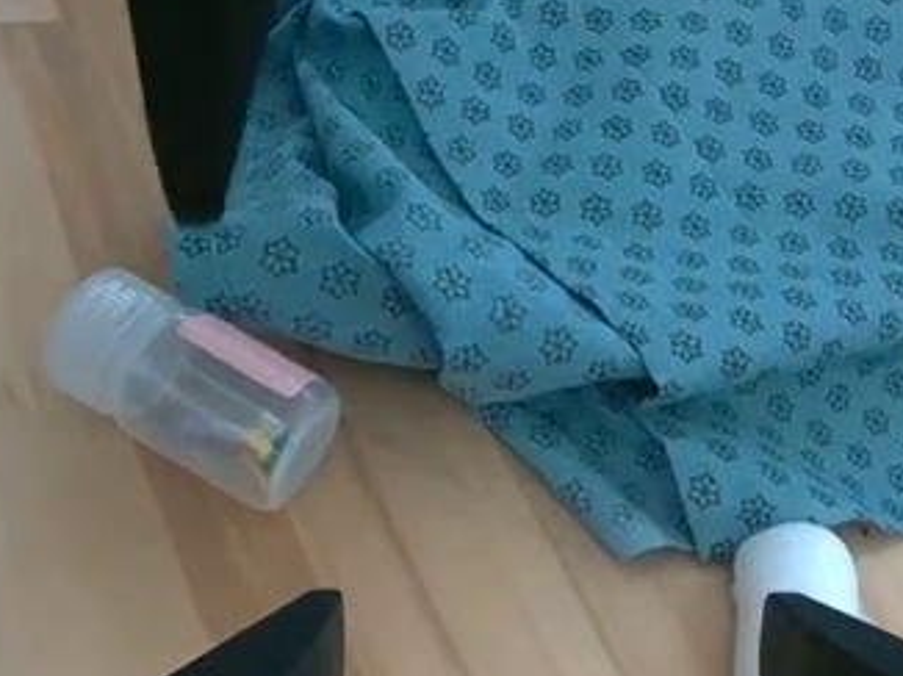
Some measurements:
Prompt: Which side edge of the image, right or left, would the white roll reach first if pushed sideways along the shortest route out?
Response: Right.

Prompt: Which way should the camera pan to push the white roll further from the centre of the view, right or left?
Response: Left.

